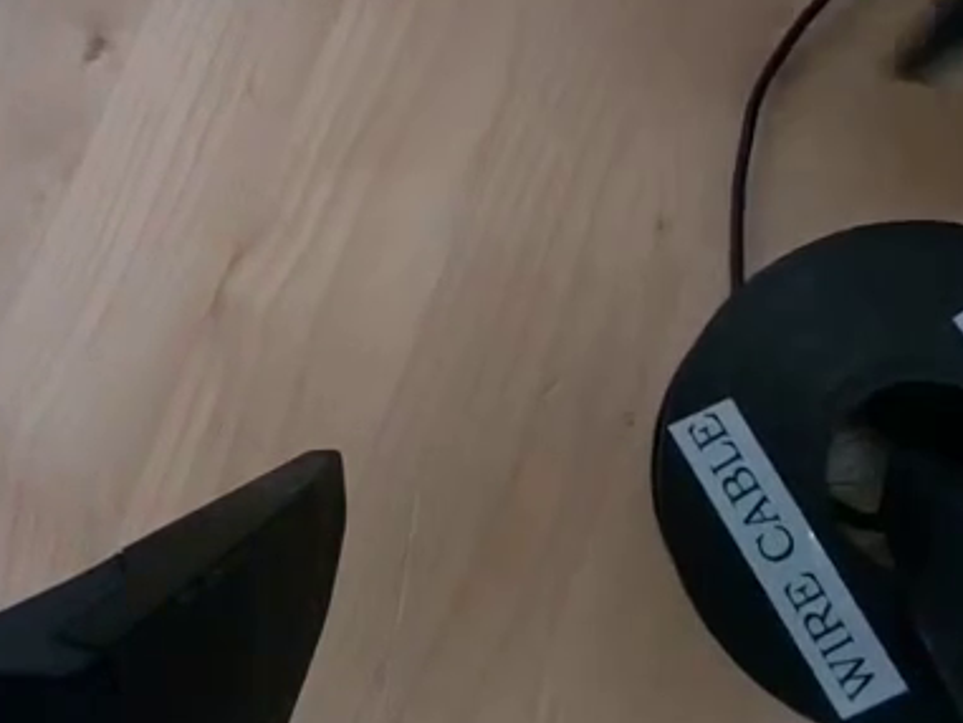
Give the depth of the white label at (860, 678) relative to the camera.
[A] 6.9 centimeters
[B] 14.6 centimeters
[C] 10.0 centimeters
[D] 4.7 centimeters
C
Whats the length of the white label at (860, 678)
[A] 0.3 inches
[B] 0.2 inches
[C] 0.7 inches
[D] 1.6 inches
D
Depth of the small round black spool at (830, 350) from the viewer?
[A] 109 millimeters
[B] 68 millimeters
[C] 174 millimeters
A
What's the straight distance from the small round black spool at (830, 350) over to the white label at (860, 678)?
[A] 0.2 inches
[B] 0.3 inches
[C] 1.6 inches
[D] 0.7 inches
C
